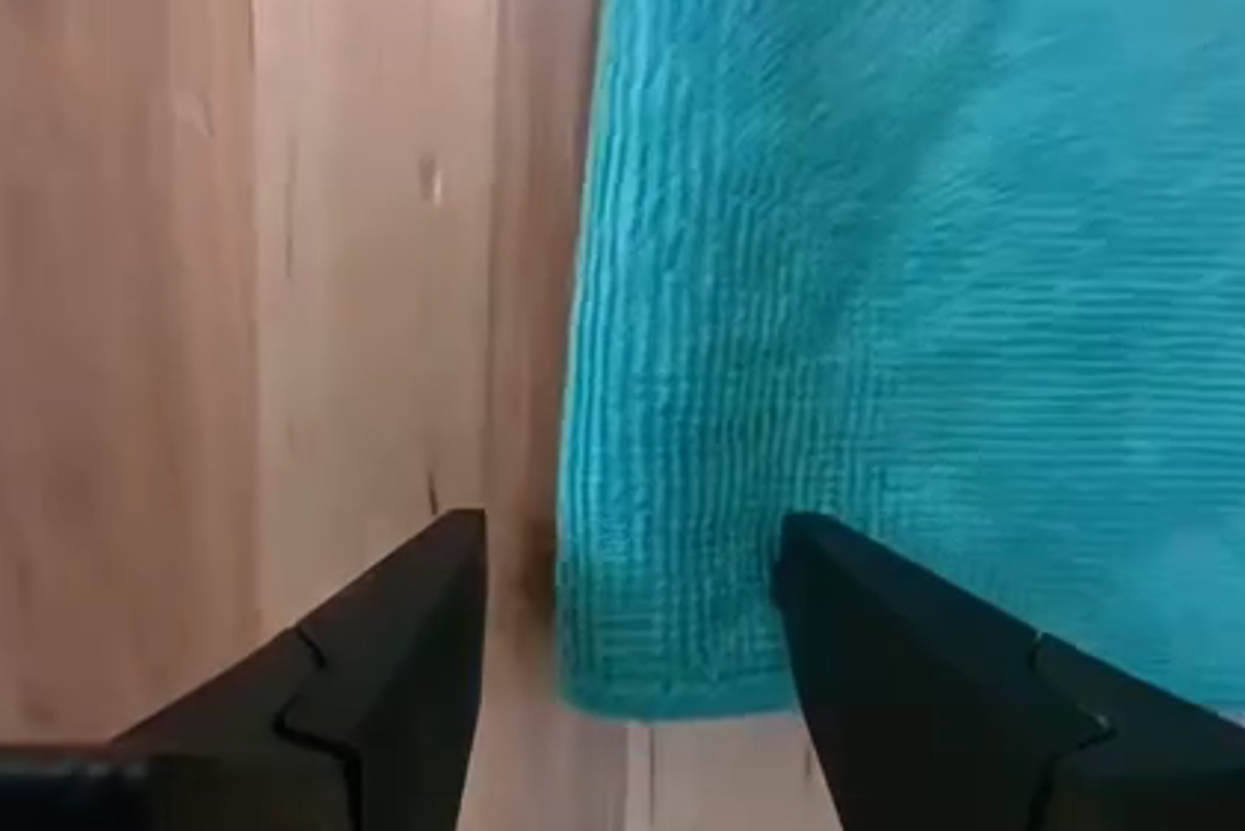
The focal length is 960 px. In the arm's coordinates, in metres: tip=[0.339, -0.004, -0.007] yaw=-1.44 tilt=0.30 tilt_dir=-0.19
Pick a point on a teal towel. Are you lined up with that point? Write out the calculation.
Teal towel: at (1039, 282)
Spot straight below the gripper: (647, 555)
Error right in the image ≈ 0.049 m
Error up in the image ≈ 0.032 m
Image right, in the arm's axes = (cos(yaw), sin(yaw)) = (cos(-1.44), sin(-1.44)) = (0.130, -0.991)
Image up, in the arm's axes = (-sin(yaw), cos(yaw)) = (0.991, 0.130)
Move = error right × image right + error up × image up = 0.049 × (0.130, -0.991) + 0.032 × (0.991, 0.130) = (0.038, -0.044) m
New position = tip + move = (0.339, -0.004) + (0.038, -0.044) = (0.377, -0.048) m
Distance to move = √(0.038² + (-0.044)²) = 0.058 m
Lined up (within 0.02 m)? 0.058 ≥ 0.02, so no
